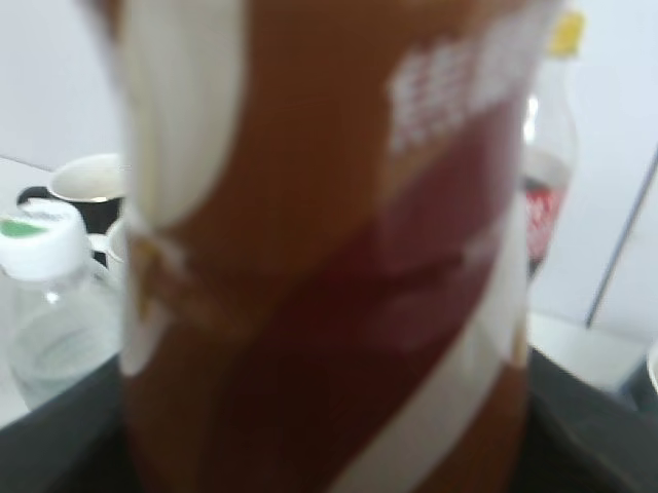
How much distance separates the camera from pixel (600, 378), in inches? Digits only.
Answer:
13
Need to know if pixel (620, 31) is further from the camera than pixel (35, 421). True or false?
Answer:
True
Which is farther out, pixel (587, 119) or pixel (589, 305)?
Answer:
pixel (589, 305)
